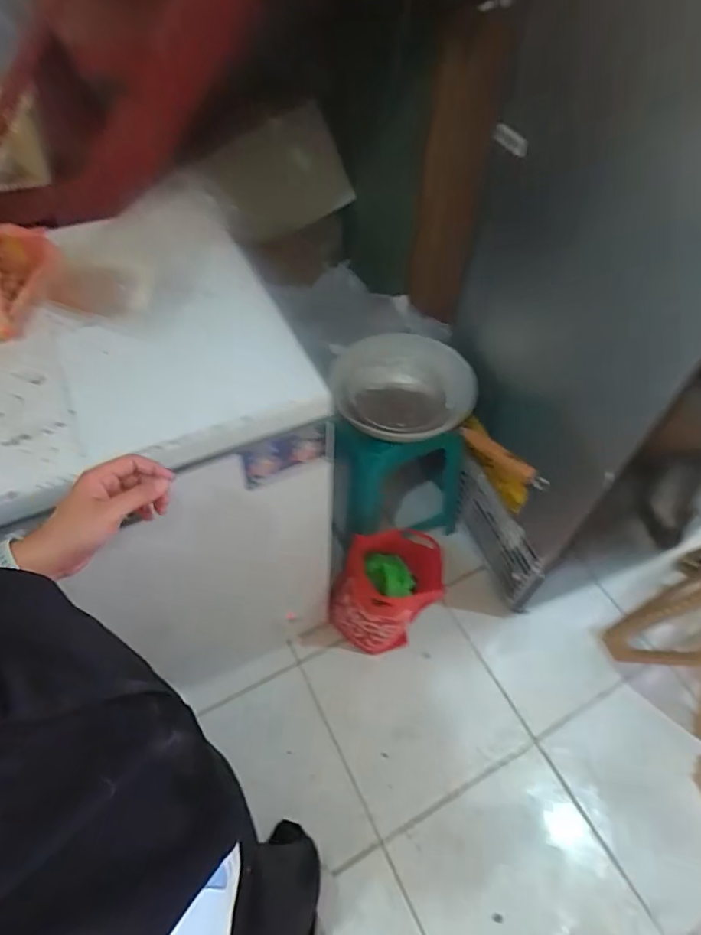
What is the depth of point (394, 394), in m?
1.131
